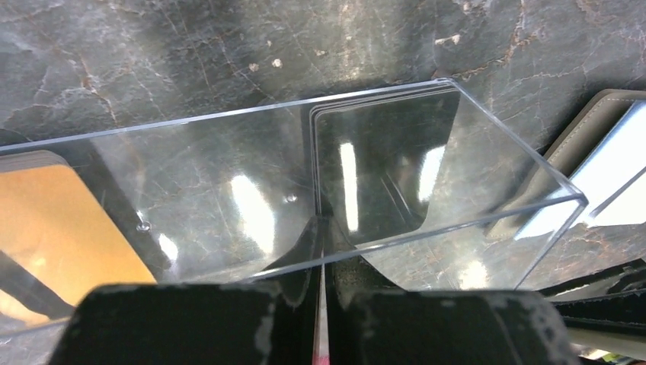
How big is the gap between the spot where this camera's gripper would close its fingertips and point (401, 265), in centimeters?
9.3

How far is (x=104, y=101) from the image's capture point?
0.096m

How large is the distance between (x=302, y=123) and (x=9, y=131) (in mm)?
86

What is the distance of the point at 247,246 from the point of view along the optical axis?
0.520ft

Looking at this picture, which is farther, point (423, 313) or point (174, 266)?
point (174, 266)

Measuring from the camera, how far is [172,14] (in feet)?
0.280

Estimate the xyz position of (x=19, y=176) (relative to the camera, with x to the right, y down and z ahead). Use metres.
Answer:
(-0.091, -0.002, 0.096)

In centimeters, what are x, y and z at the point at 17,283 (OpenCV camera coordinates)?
(-11.9, 3.8, 12.6)

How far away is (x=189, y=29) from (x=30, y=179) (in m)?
0.066

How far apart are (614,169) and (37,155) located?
25.7 cm

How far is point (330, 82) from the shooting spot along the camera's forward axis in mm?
111

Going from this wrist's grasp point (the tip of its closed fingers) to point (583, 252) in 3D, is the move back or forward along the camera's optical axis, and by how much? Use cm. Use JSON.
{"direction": "forward", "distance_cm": 14.4}

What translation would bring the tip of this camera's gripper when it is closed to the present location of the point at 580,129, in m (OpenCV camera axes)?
(0.121, -0.044, 0.005)

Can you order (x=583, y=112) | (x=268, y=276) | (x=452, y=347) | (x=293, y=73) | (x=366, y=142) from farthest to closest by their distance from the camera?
(x=583, y=112), (x=366, y=142), (x=293, y=73), (x=268, y=276), (x=452, y=347)

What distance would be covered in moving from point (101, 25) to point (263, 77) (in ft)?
0.142

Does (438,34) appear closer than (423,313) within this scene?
No

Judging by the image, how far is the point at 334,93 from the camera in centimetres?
11.4

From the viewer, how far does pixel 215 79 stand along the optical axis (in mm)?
100

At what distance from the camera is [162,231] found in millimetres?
136

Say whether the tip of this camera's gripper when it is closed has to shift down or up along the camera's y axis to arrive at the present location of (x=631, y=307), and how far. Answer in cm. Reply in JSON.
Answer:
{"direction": "down", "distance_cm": 2.0}

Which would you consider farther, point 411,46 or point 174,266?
point 174,266

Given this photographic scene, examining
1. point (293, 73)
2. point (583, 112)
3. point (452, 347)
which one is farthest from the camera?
point (583, 112)

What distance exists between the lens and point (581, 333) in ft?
0.364

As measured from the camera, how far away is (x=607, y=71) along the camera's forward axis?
14.1 centimetres

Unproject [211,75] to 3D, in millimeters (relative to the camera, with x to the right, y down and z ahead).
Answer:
(-35, -33, 99)

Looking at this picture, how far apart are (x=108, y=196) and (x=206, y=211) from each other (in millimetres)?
35

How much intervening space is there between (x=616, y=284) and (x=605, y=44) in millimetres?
383
